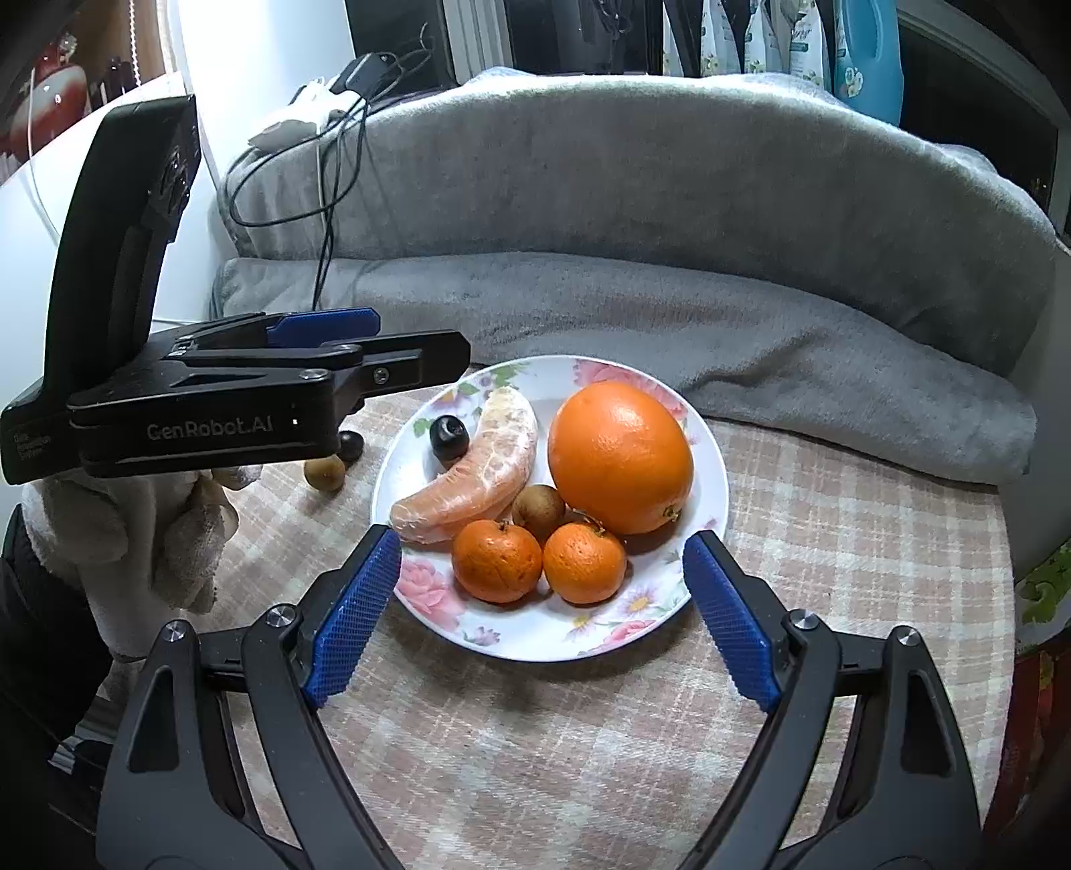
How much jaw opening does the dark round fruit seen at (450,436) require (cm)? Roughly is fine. roughly 2 cm
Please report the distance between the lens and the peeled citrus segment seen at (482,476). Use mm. roughly 206 mm
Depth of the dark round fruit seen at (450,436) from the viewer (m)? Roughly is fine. roughly 0.22 m
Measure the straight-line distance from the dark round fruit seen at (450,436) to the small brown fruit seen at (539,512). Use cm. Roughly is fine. roughly 6 cm
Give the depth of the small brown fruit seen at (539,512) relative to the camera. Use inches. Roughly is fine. roughly 8 in
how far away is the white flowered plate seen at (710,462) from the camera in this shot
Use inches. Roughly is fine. roughly 8 in
